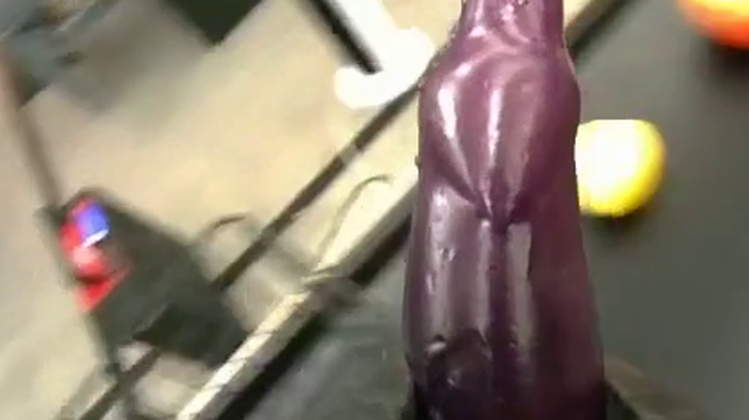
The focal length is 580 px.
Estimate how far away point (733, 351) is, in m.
0.328
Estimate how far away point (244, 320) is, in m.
1.642
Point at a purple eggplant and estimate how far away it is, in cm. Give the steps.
Location: (501, 322)
Endpoints: (407, 275), (585, 267)
Apparent span = sqrt((585 - 407)^2 + (275 - 267)^2) = 178 px
True span ≈ 2.8 cm
Depth = focal length * true span / apparent span = 580 * 2.8 / 178 = 9.1 cm
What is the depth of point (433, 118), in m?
0.091
